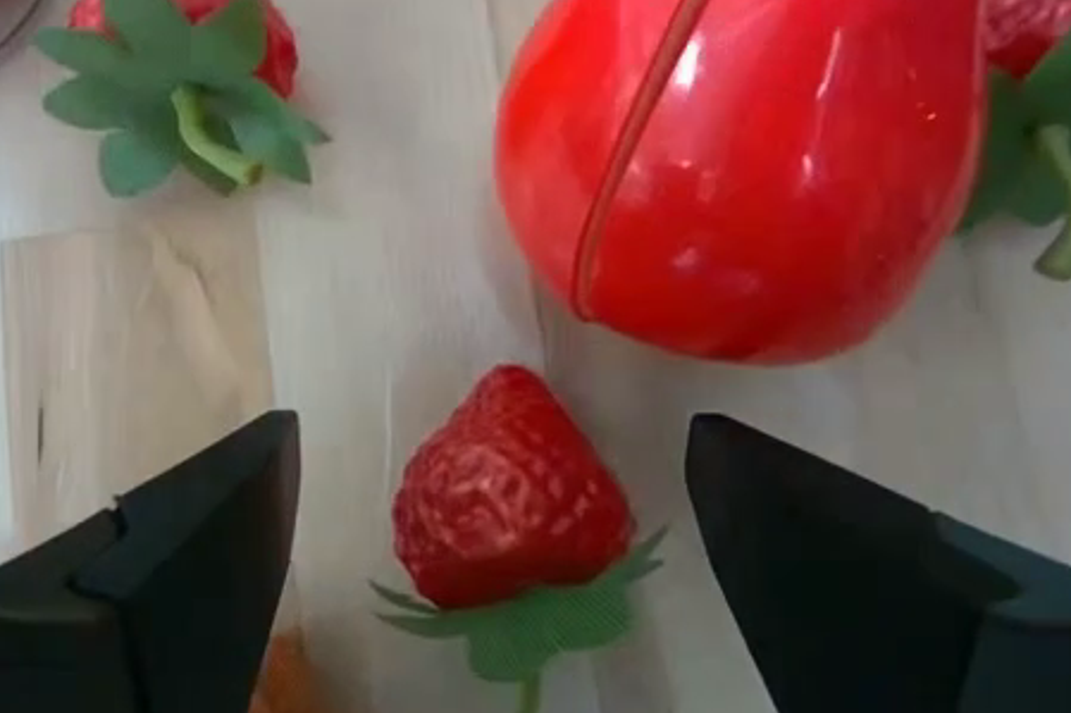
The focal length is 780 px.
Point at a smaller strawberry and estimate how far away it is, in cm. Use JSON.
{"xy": [511, 516], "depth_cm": 9.7}
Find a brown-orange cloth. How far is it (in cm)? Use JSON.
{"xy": [285, 697], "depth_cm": 11.5}
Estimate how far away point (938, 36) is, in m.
0.077
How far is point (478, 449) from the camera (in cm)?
10.1
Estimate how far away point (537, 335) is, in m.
0.126
